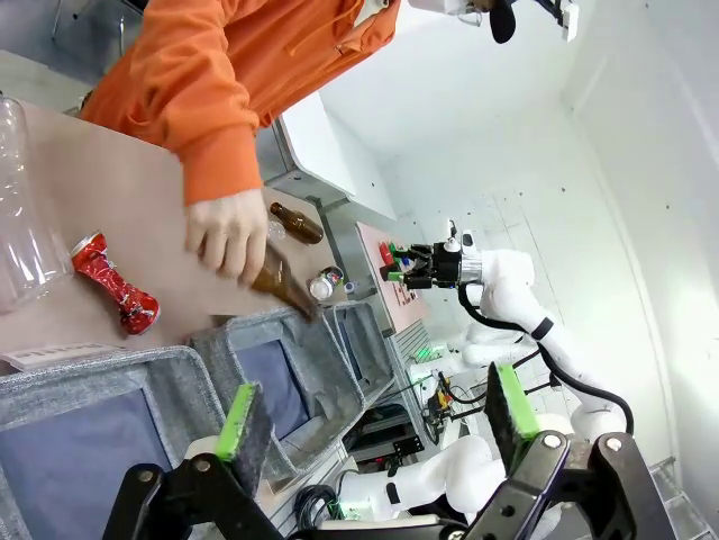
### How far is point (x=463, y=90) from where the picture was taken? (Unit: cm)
291.0 cm.

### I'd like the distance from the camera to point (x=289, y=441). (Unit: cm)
61.4 cm.

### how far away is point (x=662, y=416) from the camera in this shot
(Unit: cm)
304.3 cm.

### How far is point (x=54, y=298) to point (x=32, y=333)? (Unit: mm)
51 mm.

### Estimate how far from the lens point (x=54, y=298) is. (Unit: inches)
13.5 in.

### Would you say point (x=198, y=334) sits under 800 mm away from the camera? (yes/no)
Yes.

